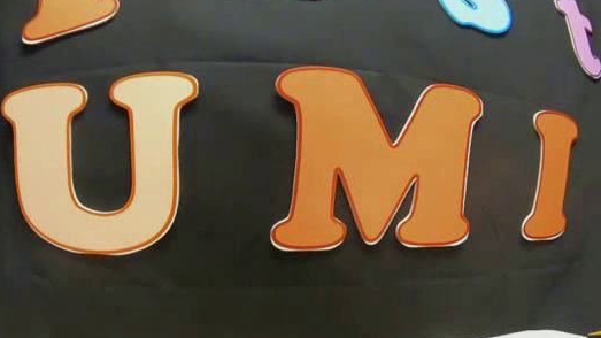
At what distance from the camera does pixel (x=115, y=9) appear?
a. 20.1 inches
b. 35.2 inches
a
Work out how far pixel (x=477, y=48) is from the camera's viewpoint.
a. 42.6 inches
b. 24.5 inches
b
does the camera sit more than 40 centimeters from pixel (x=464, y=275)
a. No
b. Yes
b
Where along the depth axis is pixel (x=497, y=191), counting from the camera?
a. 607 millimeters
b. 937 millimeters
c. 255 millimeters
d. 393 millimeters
a
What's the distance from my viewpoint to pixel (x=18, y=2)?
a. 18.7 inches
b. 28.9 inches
a
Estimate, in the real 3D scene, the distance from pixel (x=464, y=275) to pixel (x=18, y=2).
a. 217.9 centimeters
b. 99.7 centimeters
b
